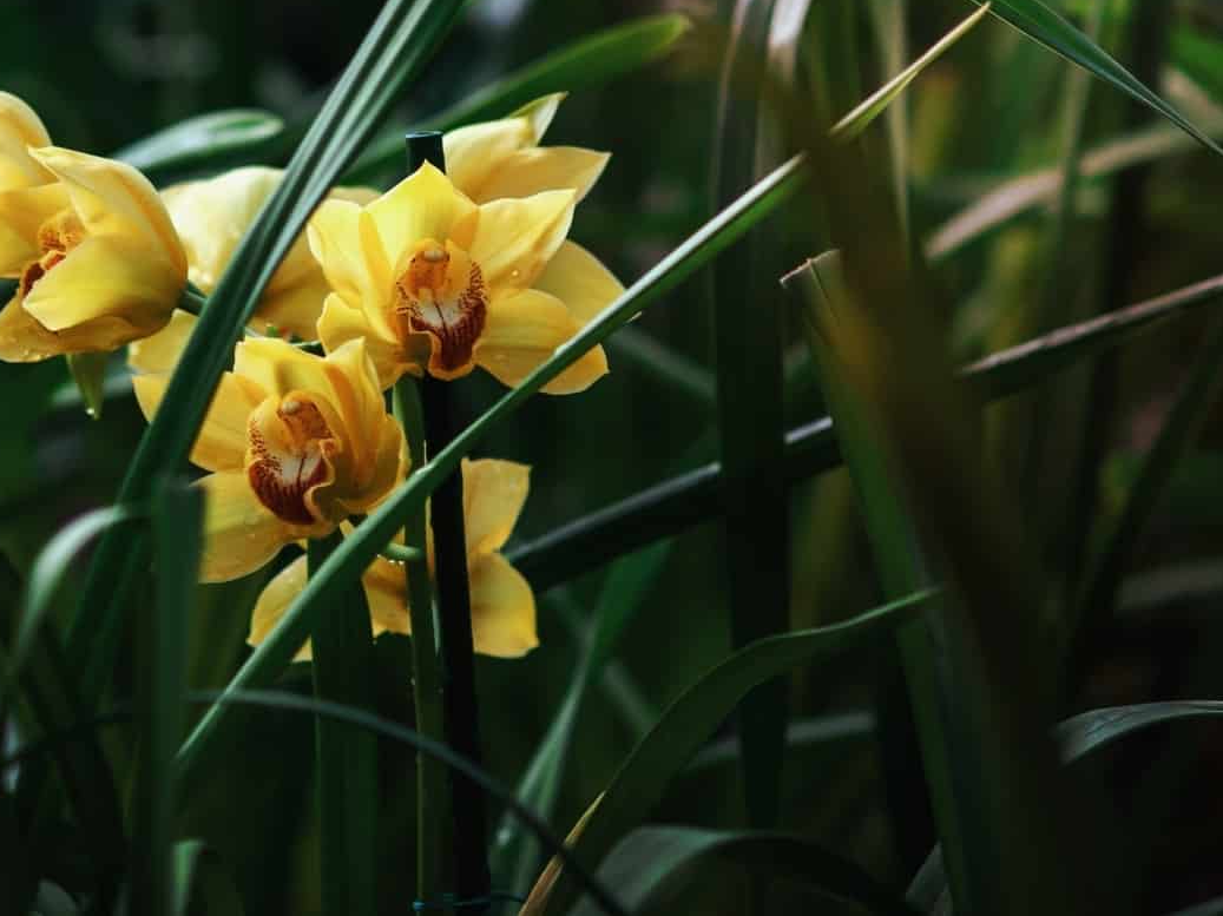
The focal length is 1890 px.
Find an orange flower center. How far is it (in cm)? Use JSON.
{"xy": [440, 307], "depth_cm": 44.6}
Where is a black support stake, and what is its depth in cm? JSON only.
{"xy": [455, 607], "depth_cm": 45.9}
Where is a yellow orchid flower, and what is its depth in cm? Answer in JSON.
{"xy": [458, 282], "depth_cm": 44.9}
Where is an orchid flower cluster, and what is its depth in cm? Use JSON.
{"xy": [308, 320], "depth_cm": 49.1}
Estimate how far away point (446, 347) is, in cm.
44.7
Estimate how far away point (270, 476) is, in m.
0.448
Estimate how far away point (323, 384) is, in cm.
44.7
